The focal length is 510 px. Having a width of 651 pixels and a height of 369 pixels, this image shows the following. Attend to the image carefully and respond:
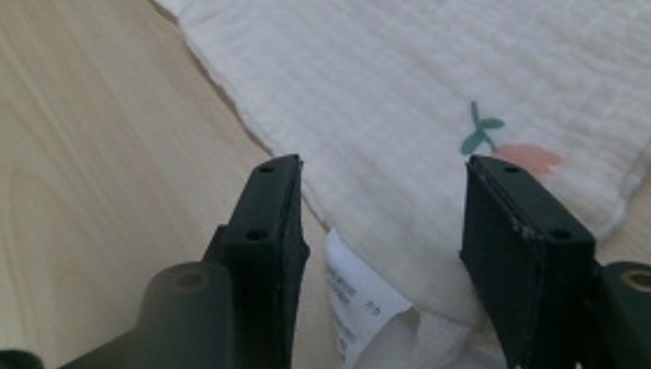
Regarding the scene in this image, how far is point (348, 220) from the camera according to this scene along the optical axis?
133 millimetres

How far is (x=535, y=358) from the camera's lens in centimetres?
7.2

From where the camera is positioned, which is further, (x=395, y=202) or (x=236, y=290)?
(x=395, y=202)

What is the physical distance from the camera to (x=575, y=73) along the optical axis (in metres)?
0.14

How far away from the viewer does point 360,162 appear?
0.14 meters

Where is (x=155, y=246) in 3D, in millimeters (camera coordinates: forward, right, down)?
(142, -47, 17)

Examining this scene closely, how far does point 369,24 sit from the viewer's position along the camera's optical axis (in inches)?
6.42

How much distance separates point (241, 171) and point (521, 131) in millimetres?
79

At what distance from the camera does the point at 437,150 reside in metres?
0.14

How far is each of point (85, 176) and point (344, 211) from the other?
0.08 metres

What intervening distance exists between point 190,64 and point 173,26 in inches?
0.83

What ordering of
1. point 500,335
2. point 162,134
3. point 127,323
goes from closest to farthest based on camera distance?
1. point 500,335
2. point 127,323
3. point 162,134

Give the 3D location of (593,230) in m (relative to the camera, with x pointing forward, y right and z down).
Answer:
(0.118, 0.064, 0.011)

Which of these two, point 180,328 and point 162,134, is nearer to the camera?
point 180,328

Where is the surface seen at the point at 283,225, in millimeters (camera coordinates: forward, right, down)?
(81, -7, 6)

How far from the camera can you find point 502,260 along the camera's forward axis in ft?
0.26

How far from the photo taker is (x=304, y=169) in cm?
14.3

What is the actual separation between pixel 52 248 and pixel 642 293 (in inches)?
5.74

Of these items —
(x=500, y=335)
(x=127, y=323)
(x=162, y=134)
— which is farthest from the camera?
(x=162, y=134)

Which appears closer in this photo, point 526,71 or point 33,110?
point 526,71

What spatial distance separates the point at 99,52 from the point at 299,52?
0.08m

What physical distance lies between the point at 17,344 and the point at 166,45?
10.3 centimetres

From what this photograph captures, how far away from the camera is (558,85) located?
0.455 ft
